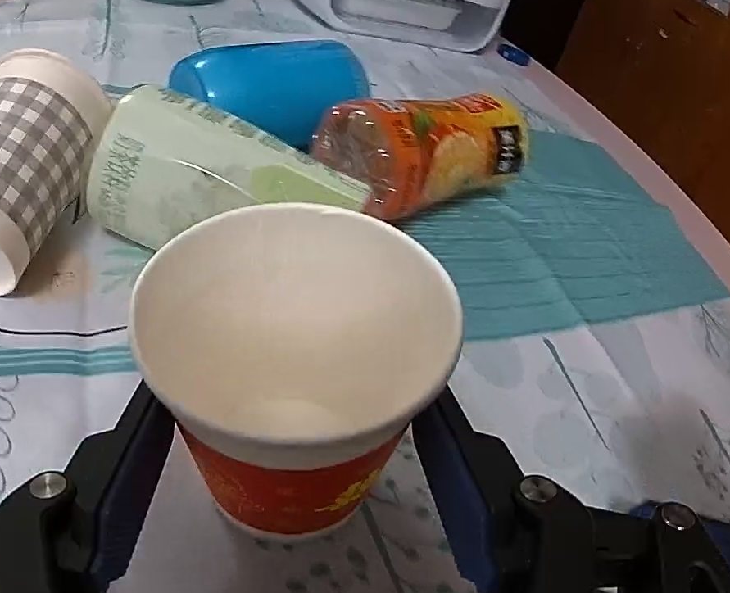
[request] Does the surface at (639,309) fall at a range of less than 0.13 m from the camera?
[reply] no
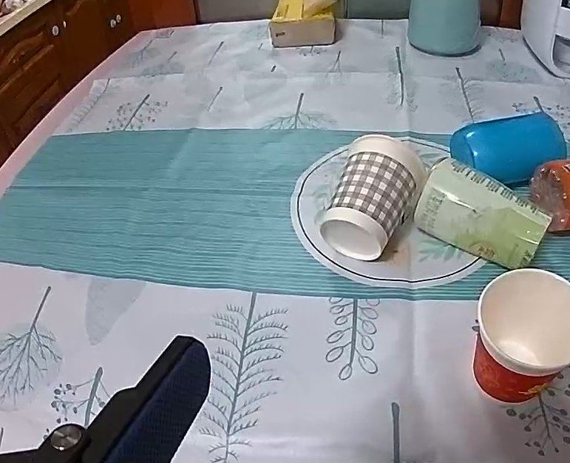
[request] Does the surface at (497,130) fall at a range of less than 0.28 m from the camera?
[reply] no
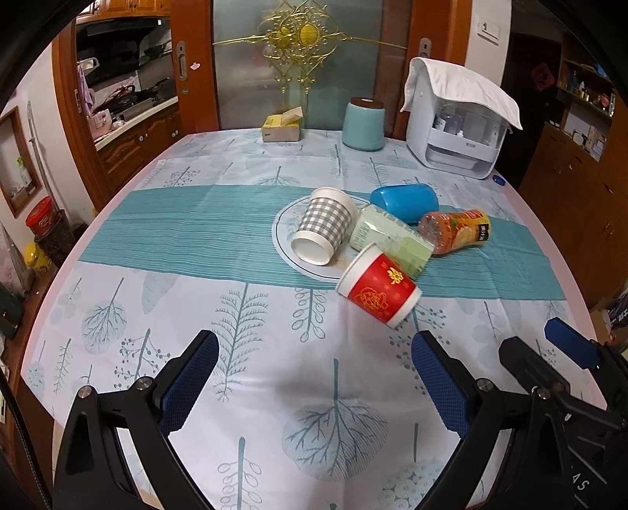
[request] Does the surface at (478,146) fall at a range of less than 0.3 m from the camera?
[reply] no
